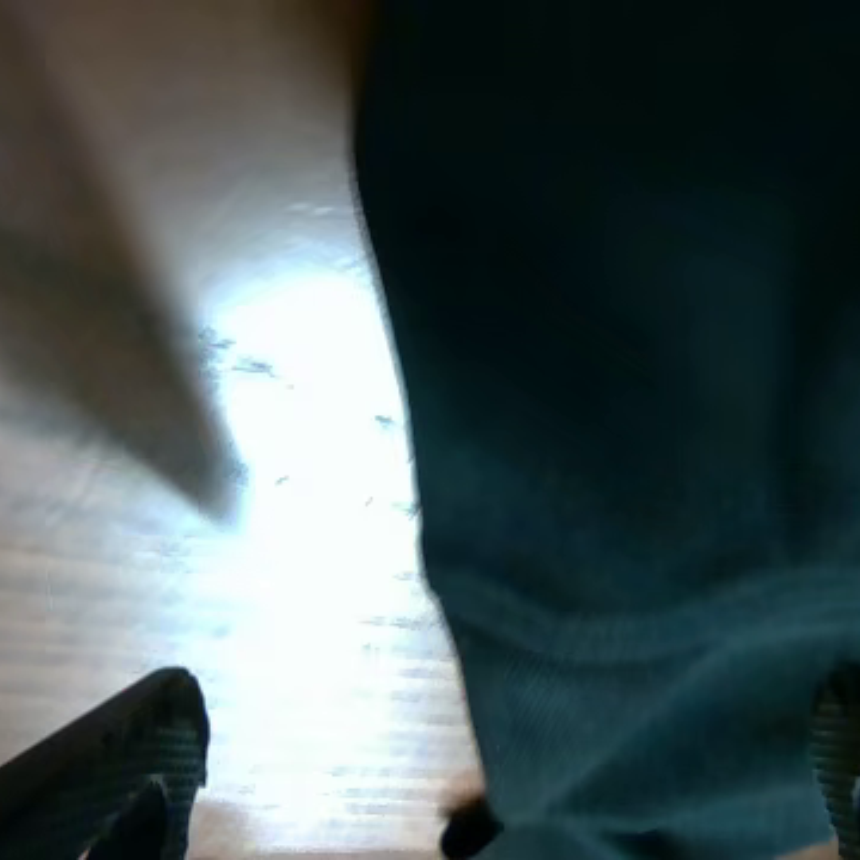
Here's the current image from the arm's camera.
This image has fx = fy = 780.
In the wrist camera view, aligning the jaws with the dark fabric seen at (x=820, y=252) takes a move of 0.041 m to the right and 0.049 m up.
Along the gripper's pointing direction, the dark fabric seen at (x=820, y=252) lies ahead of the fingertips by 0.029 m.
